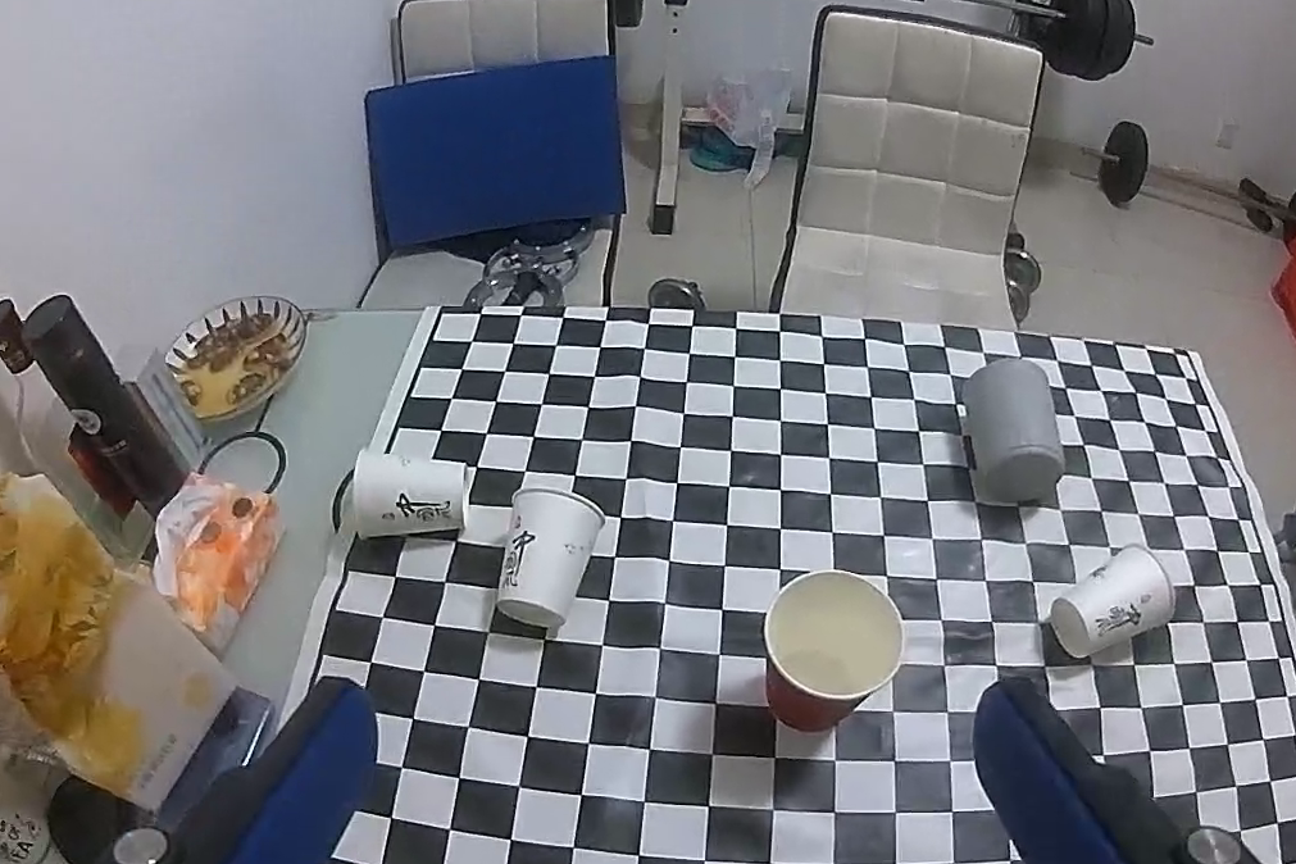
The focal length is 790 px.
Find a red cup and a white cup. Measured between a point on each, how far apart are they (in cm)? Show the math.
Red cup: at (833, 627), depth ≈ 50.2 cm
White cup: at (1126, 598), depth ≈ 55.0 cm
Difference across the image ≈ 25.8 cm
Depth difference = 55.0 − 50.2 = 4.8 cm
Distance = √(difference across the image² + depth difference²) = √(25.8² + 4.8²) = 26.2 cm
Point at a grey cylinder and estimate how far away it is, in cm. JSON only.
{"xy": [1012, 424], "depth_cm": 64.2}
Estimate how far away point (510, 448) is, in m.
0.719
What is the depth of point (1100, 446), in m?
0.724
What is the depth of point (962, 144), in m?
1.273
